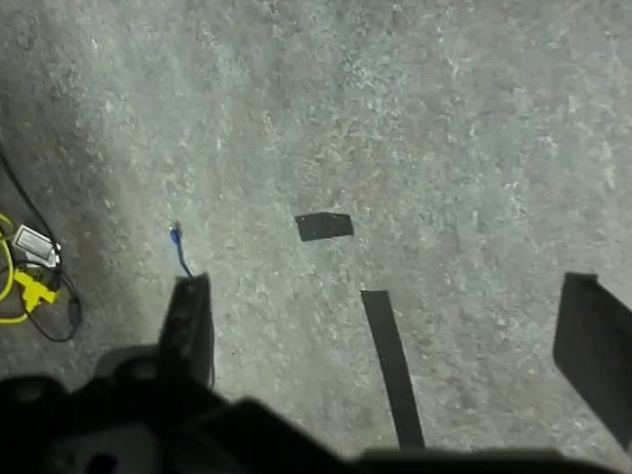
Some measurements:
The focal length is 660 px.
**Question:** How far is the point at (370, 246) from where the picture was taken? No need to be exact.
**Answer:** About 1143 millimetres from the camera.

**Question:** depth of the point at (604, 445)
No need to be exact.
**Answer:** Roughly 1150 millimetres from the viewpoint.

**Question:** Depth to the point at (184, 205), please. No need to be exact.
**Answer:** Estimated at 1226 millimetres.

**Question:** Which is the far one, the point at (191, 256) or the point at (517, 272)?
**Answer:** I'd go with the point at (191, 256).

